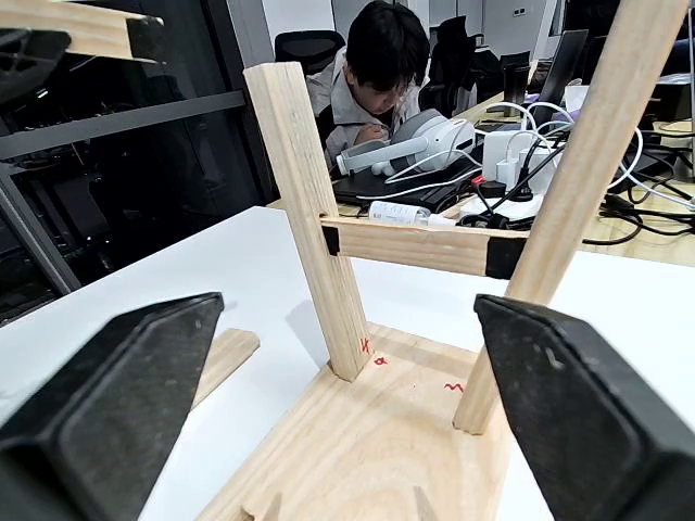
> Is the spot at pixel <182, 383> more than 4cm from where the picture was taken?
Yes.
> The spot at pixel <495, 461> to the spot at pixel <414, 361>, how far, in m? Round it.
About 0.09m apart.
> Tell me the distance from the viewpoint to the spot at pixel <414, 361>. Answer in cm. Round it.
That's 26cm.
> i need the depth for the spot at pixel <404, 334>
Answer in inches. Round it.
Estimated at 11in.
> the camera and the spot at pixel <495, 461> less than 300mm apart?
Yes.
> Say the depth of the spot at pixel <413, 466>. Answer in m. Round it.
0.19m.
